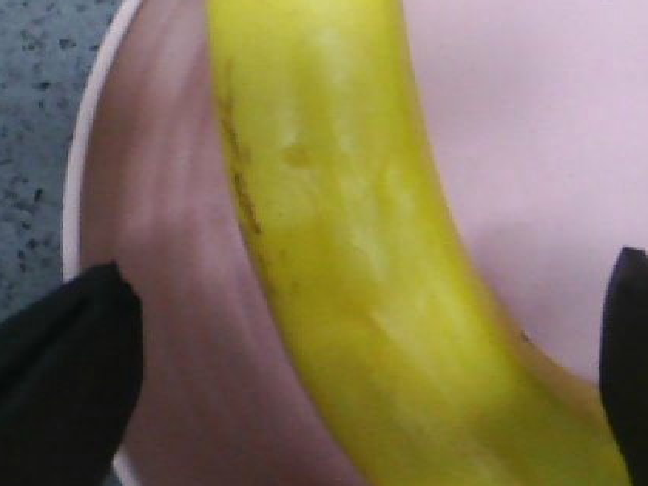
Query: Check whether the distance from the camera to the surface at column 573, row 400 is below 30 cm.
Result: Yes
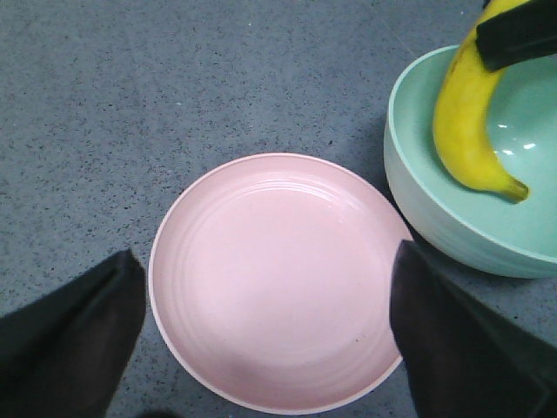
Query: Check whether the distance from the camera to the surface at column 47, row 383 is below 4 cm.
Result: No
